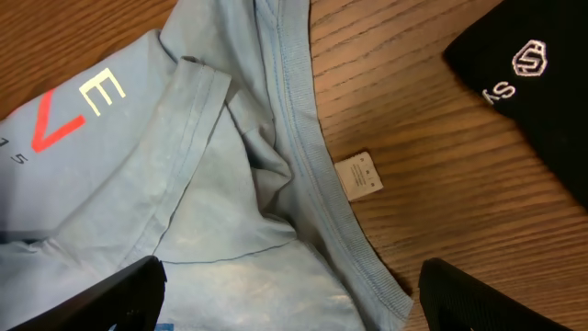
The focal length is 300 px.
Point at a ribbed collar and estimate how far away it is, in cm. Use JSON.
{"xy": [308, 156], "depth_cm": 19.9}
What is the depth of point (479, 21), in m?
0.15
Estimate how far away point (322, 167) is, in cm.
19.8
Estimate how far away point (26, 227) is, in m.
0.27
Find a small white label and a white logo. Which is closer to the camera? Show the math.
Small white label: at (358, 175), depth ≈ 19.5 cm
White logo: at (530, 59), depth ≈ 14.8 cm
Depths: 14.8 < 19.5
Closer to the camera: white logo
